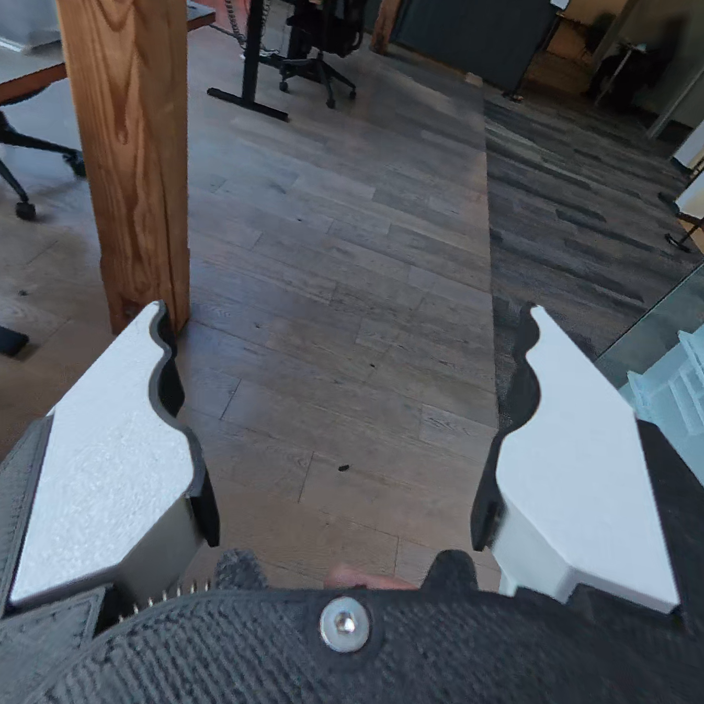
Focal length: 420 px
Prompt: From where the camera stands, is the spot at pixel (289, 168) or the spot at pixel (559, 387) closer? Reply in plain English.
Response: It's the spot at pixel (559, 387).

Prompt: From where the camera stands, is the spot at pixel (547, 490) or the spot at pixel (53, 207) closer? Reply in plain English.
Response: It's the spot at pixel (547, 490).

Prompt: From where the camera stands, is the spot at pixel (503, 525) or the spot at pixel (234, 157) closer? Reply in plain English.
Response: It's the spot at pixel (503, 525).

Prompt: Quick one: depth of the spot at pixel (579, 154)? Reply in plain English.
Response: Around 429 cm.

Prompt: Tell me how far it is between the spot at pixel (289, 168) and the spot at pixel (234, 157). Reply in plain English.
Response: Estimated: 31 cm.

